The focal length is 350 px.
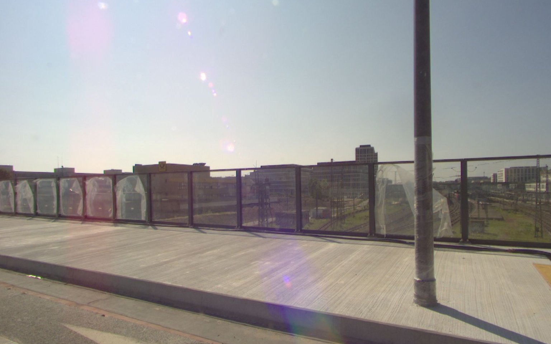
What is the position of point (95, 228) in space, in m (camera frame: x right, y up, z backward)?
(-6.01, -1.81, -11.33)

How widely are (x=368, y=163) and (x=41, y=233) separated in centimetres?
986

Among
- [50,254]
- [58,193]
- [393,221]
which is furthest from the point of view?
[58,193]

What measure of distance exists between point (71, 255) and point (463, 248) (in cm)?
815

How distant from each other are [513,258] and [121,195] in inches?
490

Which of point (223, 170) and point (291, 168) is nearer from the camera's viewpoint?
point (291, 168)

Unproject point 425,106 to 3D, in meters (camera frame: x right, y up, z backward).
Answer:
(1.72, 0.72, -4.22)

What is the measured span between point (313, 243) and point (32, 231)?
29.6 ft

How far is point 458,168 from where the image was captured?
8.18 meters

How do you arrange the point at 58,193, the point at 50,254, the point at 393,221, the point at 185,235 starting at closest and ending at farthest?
the point at 50,254 < the point at 393,221 < the point at 185,235 < the point at 58,193

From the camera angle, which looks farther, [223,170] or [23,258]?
[223,170]

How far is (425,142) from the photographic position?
13.8 ft

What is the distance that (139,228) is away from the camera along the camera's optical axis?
36.6ft

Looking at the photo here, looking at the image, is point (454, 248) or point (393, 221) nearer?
point (454, 248)

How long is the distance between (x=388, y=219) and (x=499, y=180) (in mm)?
2400

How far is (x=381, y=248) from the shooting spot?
298 inches

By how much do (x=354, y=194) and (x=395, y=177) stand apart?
1.06 meters

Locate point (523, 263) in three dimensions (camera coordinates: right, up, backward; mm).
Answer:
(4222, -1512, -6229)

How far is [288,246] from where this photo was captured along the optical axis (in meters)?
7.88

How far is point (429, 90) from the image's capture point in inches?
167

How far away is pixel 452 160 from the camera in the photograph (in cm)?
824

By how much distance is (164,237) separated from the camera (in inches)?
367

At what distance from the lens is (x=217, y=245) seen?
7.97 meters
